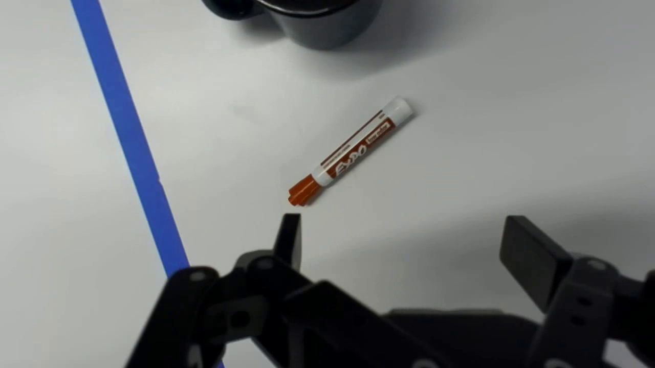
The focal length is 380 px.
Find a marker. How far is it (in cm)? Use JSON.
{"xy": [390, 118], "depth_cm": 28.6}
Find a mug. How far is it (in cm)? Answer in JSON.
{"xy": [321, 23], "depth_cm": 22.7}
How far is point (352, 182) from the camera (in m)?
0.31
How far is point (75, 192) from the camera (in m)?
0.33
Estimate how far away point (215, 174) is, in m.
0.32
